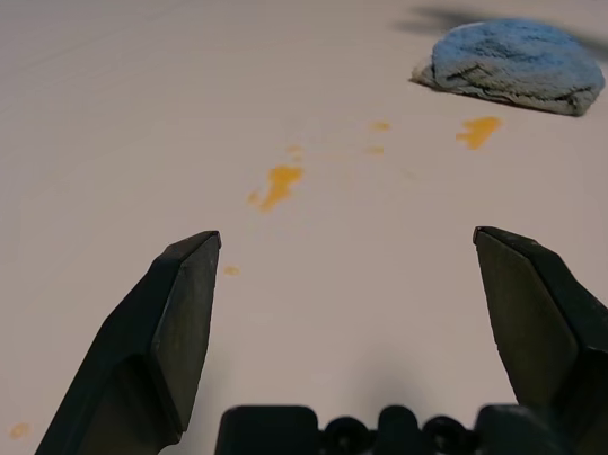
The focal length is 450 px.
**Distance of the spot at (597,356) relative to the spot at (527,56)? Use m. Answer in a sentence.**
As the crow flies, the spot at (527,56) to the spot at (597,356) is 0.346 m.

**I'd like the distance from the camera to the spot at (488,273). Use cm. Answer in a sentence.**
The camera is separated from the spot at (488,273) by 11.1 cm.

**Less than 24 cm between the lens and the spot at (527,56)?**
No

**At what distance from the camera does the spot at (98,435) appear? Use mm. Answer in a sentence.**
In this image, the depth of the spot at (98,435) is roughly 67 mm.

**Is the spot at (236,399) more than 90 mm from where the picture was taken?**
Yes

